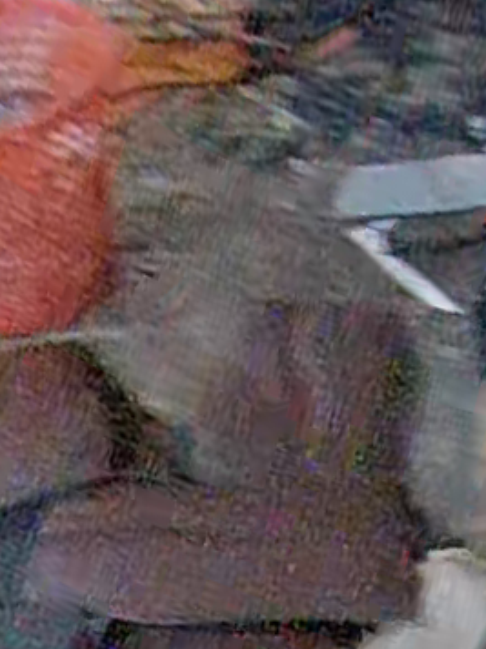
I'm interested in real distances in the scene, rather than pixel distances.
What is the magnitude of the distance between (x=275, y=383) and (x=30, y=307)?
0.24 metres

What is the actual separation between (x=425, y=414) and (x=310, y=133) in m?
0.51

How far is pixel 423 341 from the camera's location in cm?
91.2

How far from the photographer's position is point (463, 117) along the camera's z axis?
3.681 feet

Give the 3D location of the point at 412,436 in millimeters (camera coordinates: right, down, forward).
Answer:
(143, 95, 914)

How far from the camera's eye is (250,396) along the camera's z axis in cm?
96.0

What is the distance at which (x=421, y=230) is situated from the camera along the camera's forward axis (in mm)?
1131

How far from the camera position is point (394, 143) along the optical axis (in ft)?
3.88

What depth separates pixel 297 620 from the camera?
69.0 cm

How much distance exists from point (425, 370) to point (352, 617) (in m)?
0.28

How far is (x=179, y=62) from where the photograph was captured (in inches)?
54.69

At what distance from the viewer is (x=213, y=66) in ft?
4.53

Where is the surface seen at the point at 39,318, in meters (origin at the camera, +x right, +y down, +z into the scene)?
(-0.185, -0.004, 1.021)

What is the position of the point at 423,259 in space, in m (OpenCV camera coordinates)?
(0.190, -0.067, 1.151)

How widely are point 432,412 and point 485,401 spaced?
4.5 centimetres

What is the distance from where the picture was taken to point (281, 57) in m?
1.33

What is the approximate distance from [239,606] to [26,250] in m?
0.42
